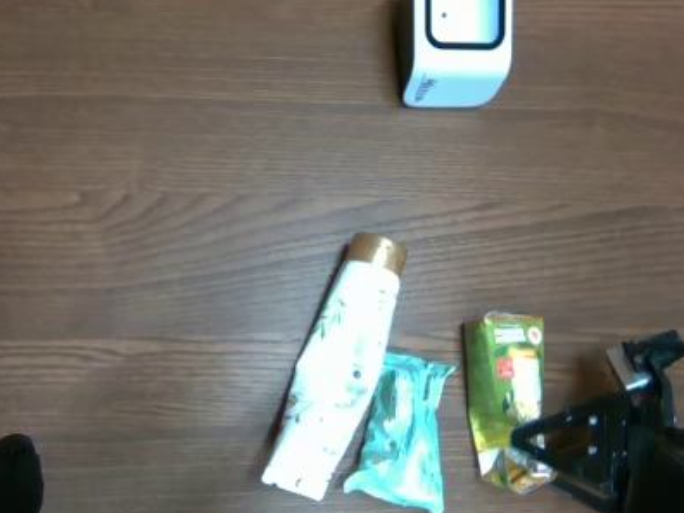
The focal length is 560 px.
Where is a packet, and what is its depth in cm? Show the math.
Location: (398, 475)
Endpoints: (392, 501), (434, 363)
Apparent size = √((434 − 392)² + (501 − 363)²) = 144 px
Real size ≈ 11.2 cm
Distance from the camera = focal length × real size / apparent size = 560 × 11.2 / 144 = 43.6 cm
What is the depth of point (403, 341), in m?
0.483
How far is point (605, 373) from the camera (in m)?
0.506
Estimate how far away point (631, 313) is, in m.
0.521
